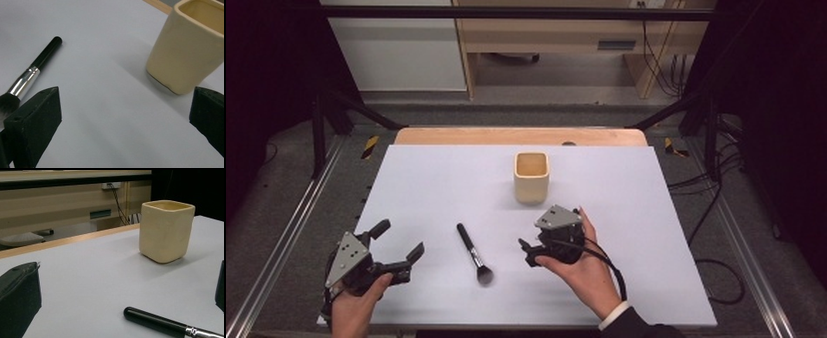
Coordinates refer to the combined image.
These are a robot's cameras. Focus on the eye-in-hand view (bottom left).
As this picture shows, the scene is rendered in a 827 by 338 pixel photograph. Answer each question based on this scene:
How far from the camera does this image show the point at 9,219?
4.306ft

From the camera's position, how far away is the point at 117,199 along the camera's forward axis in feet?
5.626

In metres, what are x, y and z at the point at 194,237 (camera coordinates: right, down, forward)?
(0.226, -0.046, 0.521)

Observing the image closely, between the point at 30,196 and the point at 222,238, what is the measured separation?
1.250 m

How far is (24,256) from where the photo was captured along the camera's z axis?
41.4 cm

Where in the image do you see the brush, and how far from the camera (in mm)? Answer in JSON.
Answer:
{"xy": [179, 330], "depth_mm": 218}

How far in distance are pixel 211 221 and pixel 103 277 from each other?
499 mm

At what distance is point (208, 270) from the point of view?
1.194 feet

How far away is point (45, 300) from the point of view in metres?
0.284

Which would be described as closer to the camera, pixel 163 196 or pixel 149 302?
pixel 149 302

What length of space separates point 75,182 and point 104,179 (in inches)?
8.30

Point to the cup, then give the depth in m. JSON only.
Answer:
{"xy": [165, 231], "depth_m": 0.347}

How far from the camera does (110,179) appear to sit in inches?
50.20

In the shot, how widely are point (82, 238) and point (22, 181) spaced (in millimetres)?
678

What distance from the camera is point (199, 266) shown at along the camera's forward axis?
380 mm

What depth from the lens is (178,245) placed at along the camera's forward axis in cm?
37.3

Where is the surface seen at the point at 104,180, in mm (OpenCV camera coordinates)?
(-53, -492, 1255)

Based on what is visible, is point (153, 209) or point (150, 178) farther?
point (150, 178)
